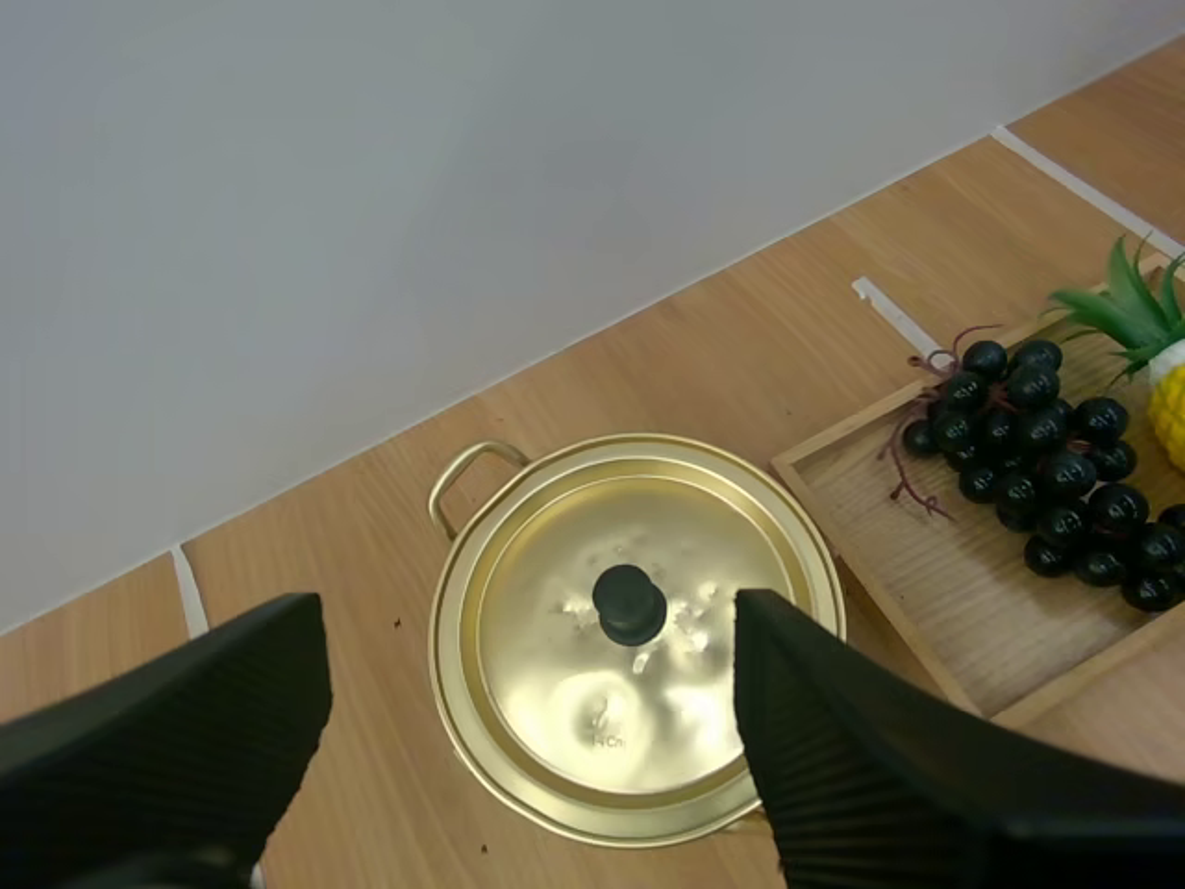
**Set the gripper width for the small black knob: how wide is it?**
about 25 millimeters

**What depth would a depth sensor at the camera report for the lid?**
about 297 millimeters

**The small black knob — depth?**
about 271 millimeters

